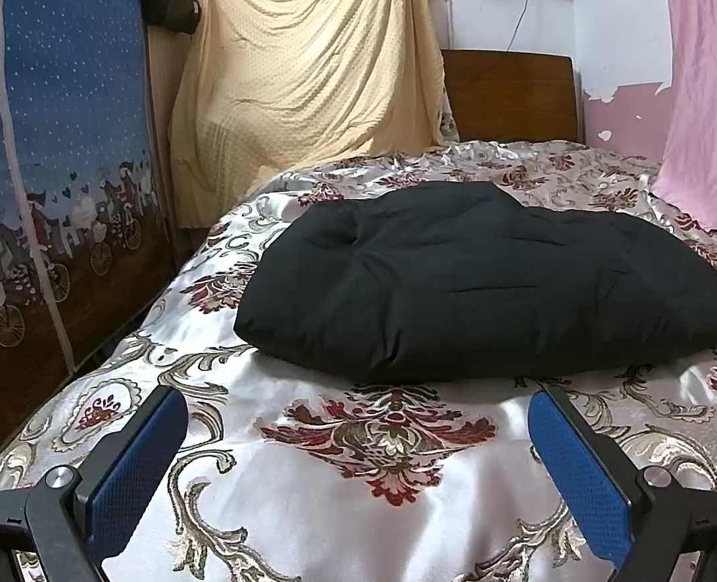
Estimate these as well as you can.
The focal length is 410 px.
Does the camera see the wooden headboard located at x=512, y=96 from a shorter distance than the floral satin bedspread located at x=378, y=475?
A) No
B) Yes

A)

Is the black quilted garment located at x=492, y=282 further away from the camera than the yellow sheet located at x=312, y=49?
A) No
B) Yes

A)

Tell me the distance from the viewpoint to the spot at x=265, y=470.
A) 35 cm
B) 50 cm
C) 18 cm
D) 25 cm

C)

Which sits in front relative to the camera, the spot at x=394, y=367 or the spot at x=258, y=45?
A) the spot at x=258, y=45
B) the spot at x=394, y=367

B)

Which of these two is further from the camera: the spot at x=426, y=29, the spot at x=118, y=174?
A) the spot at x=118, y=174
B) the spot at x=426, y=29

B)

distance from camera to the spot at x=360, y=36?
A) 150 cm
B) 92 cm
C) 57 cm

A)

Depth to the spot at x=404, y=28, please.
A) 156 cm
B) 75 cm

A)

